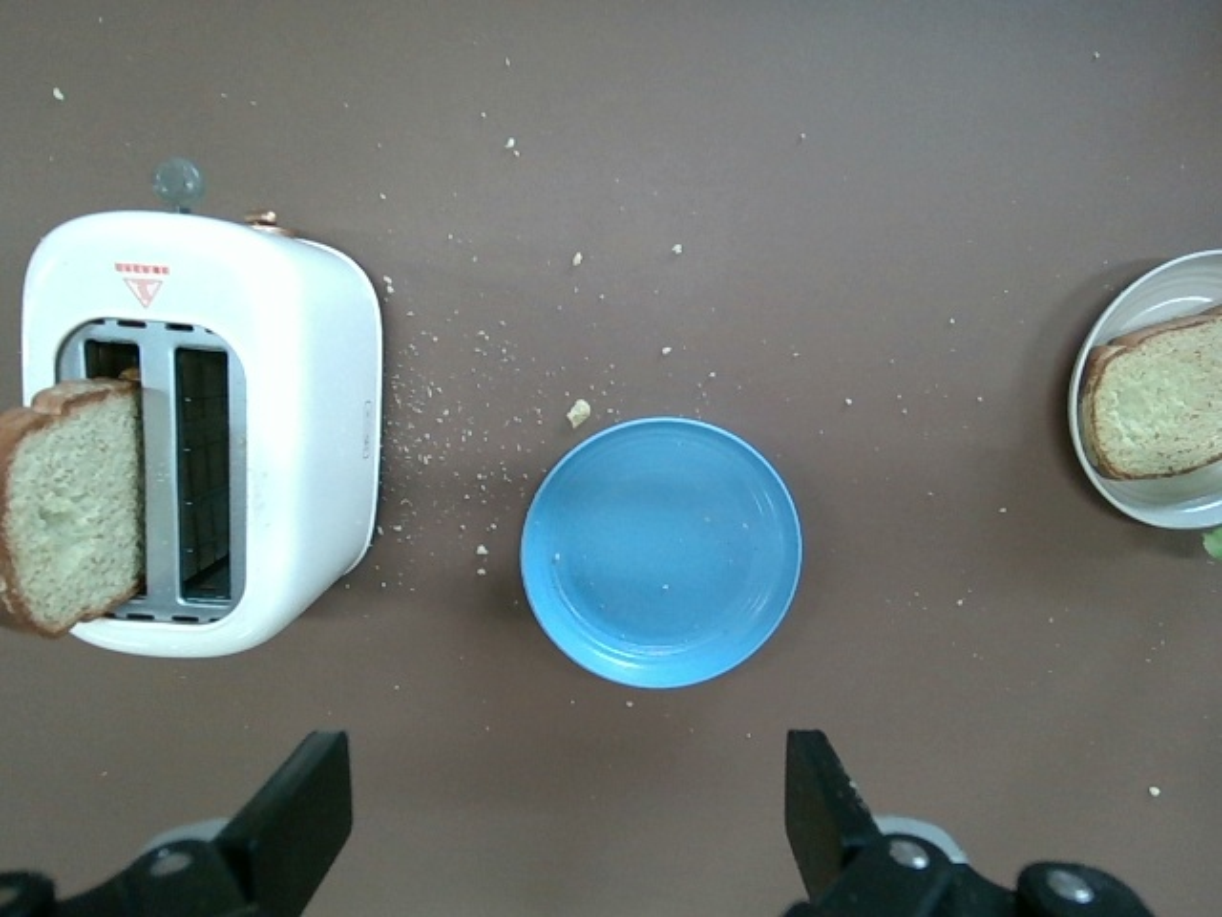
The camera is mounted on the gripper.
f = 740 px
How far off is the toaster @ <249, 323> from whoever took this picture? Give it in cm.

34.7

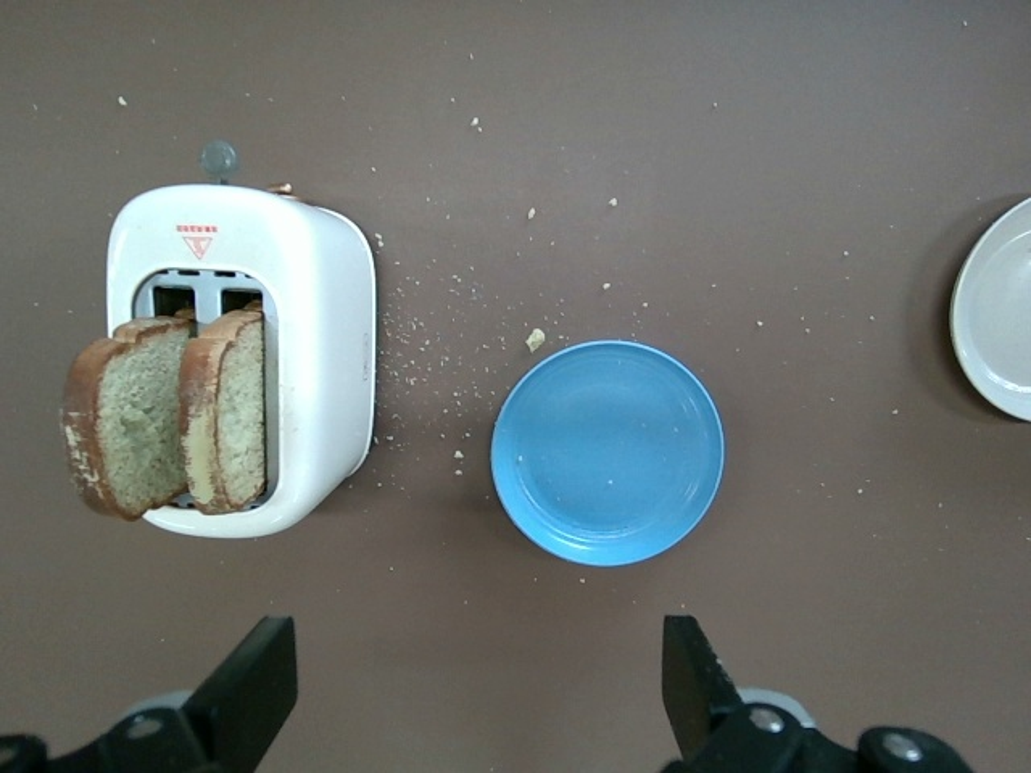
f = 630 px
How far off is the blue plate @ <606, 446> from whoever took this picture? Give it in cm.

54.7

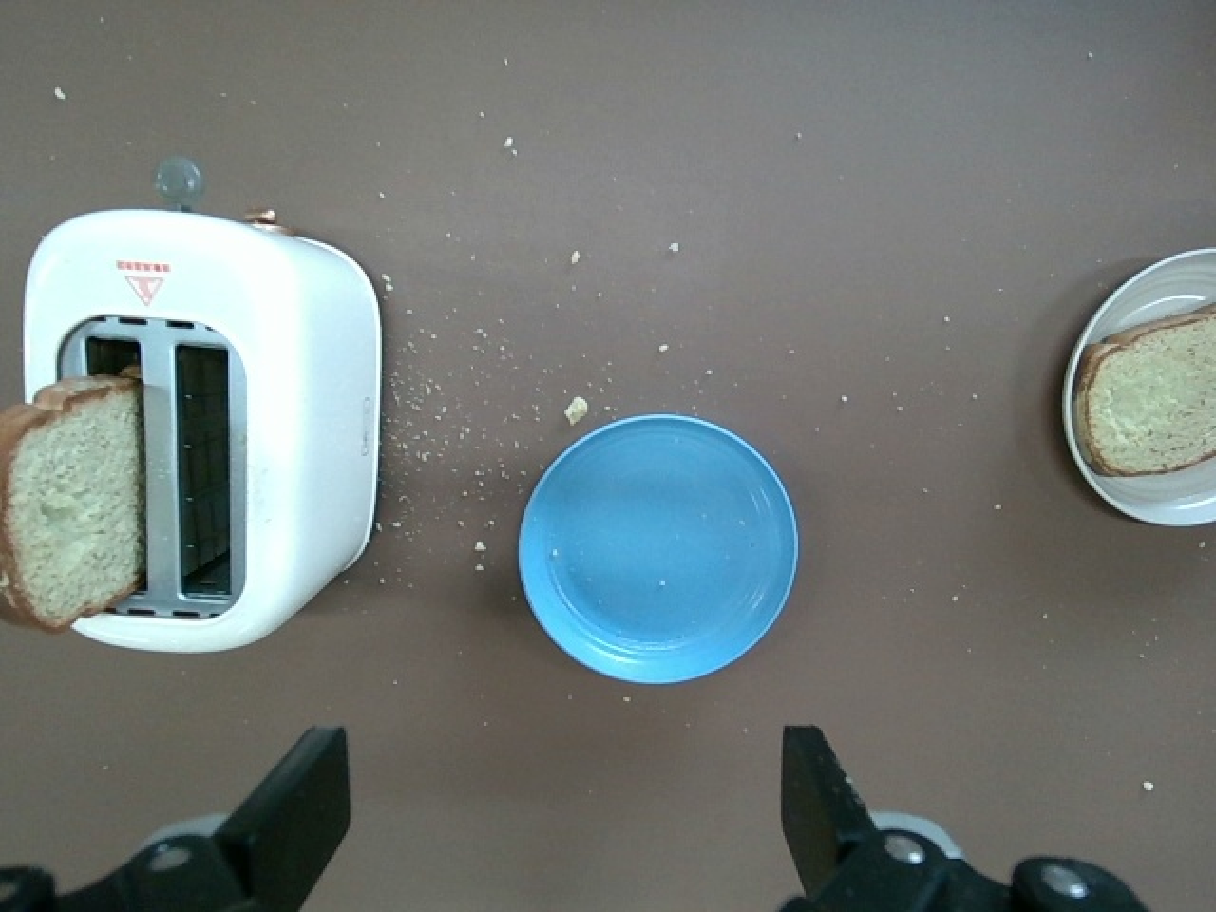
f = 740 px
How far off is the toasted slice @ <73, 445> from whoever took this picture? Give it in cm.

32.1

